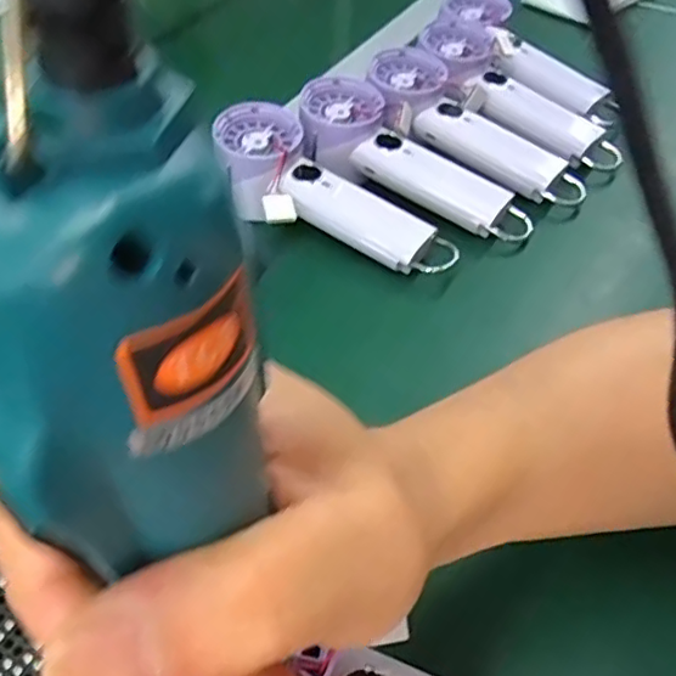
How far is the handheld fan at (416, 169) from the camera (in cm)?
50.4
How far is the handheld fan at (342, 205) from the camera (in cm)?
47.9
